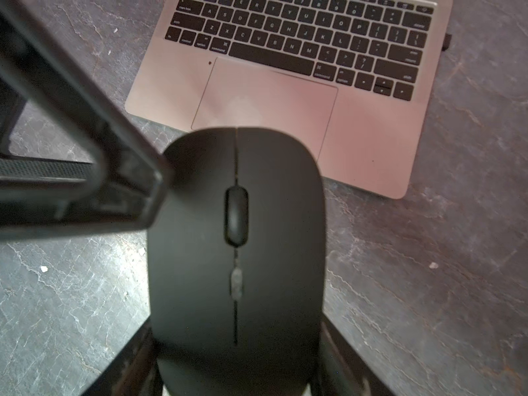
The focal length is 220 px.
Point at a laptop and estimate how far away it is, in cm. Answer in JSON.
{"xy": [322, 70], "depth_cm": 23.8}
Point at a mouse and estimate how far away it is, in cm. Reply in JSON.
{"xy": [236, 233], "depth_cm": 6.8}
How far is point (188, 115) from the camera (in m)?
0.250
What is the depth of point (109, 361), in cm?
22.7
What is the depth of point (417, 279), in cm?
20.6
